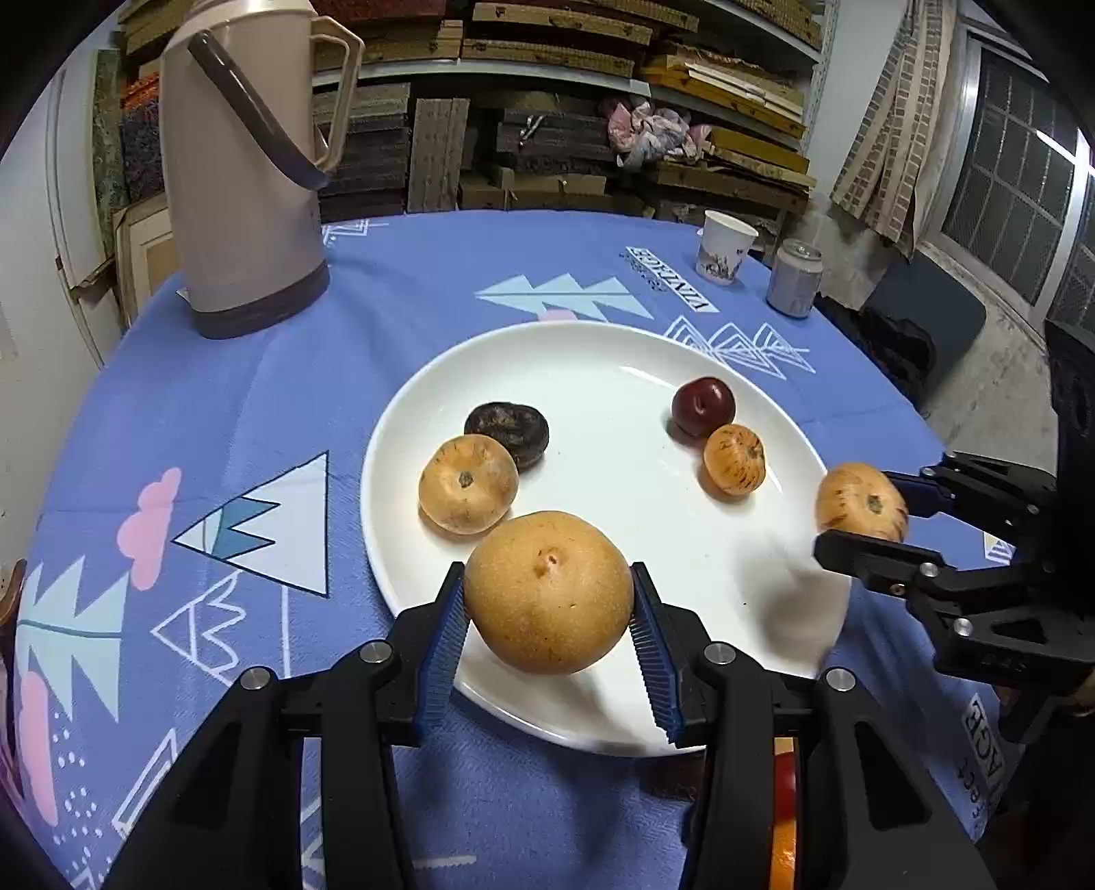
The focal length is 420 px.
Turn the picture a quarter turn clockwise: would the paper cup be below or above the plain yellow-tan round fruit near 549,594?
A) above
B) below
B)
If the camera's near clipping plane were pushed steadily outward, which of the paper cup or the plain yellow-tan round fruit near 549,594 would get clipped first?
A) the plain yellow-tan round fruit
B) the paper cup
A)
Which would a tape measure from the camera show a smaller reading for, the paper cup or the plain yellow-tan round fruit near 549,594?
A) the paper cup
B) the plain yellow-tan round fruit
B)
Is it false or true that the plain yellow-tan round fruit near 549,594 lies on the side of the paper cup opposite the right?
A) false
B) true
B)
Would a gripper entering from the left border of the photo reach the white plate near 739,563 sooner than one entering from the right border?
A) yes
B) no
B)
Is a rightward sweep from the image centre the one that risks meeting the white plate near 739,563?
A) yes
B) no
A)
